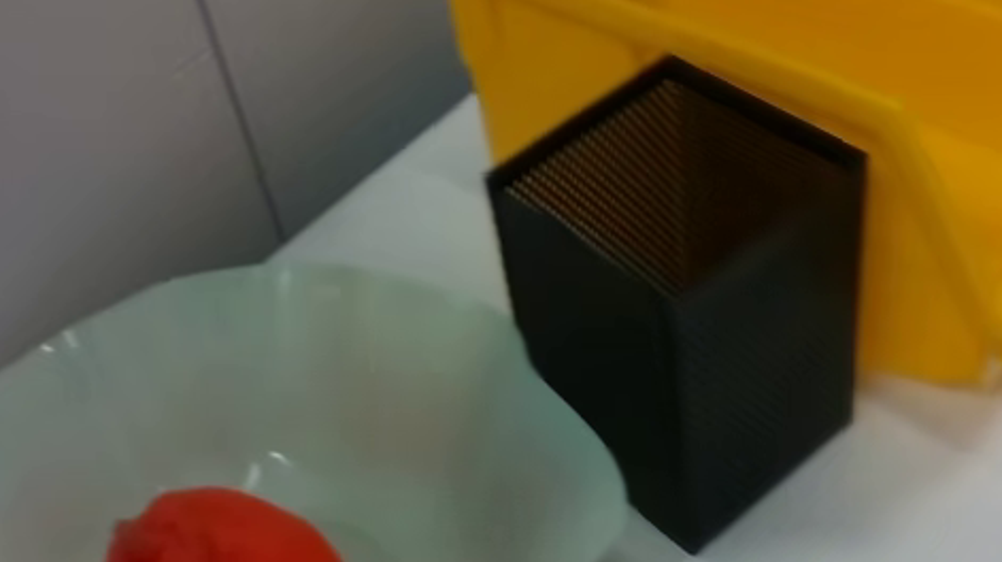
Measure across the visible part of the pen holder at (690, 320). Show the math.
Actual size: about 12.7 cm
Edge pixels: (588, 109), (828, 439)
Size in pixels = sqrt((828 - 588)^2 + (439 - 109)^2) = 408 px
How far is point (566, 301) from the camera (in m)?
0.353
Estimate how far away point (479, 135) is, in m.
0.541
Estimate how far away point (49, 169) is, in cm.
47.9
